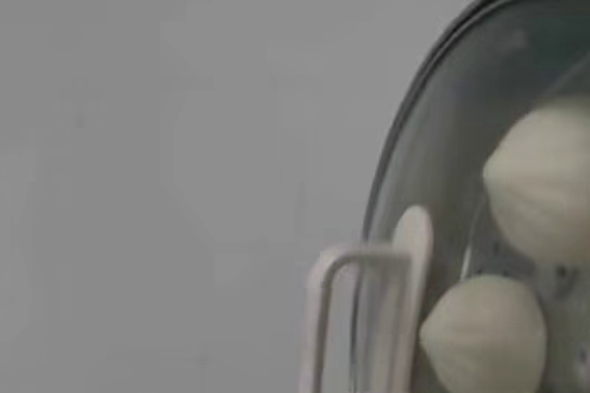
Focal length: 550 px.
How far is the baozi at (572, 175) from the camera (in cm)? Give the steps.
Real span ≈ 7.4 cm
Endpoints: (572, 97), (572, 267)
Span in the image = 267 - 97 = 170 px
Distance from the camera = focal length × real span / span in the image = 550 × 7.4 / 170 = 23.9 cm
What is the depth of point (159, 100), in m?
0.53
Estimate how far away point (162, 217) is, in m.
0.54
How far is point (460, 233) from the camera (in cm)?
31.7
